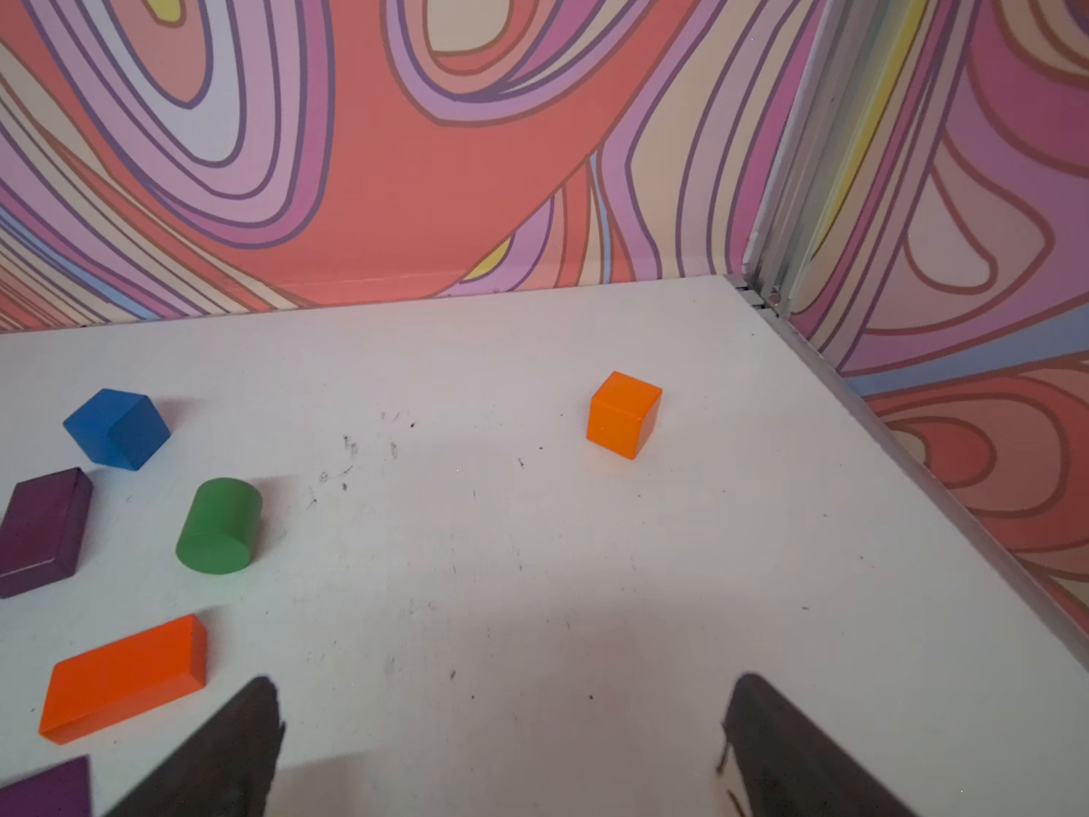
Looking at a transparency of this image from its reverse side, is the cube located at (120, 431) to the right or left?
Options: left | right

right

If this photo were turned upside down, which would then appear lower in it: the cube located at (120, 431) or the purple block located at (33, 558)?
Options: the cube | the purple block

the cube

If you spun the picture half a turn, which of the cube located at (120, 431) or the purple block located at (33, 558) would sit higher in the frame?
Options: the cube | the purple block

the purple block

